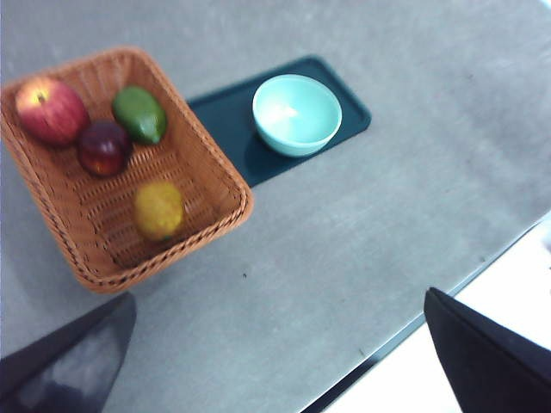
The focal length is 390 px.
- Along the viewing direction, how far away is the mint-teal bowl at (297, 114)? In inches, please. No need to be exact. Answer in a sentence.
- The distance from the camera to the mint-teal bowl at (297, 114) is 23 inches.
- Along the viewing direction, how far away is the yellow-brown fruit at (159, 209)? In inches, please. No need to be exact. Answer in a sentence.
- The distance from the camera to the yellow-brown fruit at (159, 209) is 16 inches.
- Along the viewing direction, how far away is the green fruit at (139, 114)? In inches, please. No need to be exact. Answer in a sentence.
- The distance from the camera to the green fruit at (139, 114) is 18 inches.
- Along the viewing direction, how far away is the dark purple fruit at (104, 147)? In inches, please. No need to be exact. Answer in a sentence.
- The distance from the camera to the dark purple fruit at (104, 147) is 17 inches.
- Along the viewing direction, how far away is the spot at pixel (35, 144)? In inches, please. No need to be exact. Answer in a sentence.
- The distance from the camera to the spot at pixel (35, 144) is 18 inches.
- Along the viewing direction, how far away is the red apple at (50, 110)? In inches, please. No need to be exact. Answer in a sentence.
- The distance from the camera to the red apple at (50, 110) is 17 inches.
- How far back from the lens is the spot at pixel (237, 379)? In inches, please. No need to be exact. Answer in a sentence.
- The spot at pixel (237, 379) lies at roughly 16 inches from the camera.
- Which lies at a shorter distance from the camera: the spot at pixel (203, 191) or the spot at pixel (67, 251)? Answer in a sentence.
- Between the spot at pixel (203, 191) and the spot at pixel (67, 251), the one closer to the camera is the spot at pixel (67, 251).
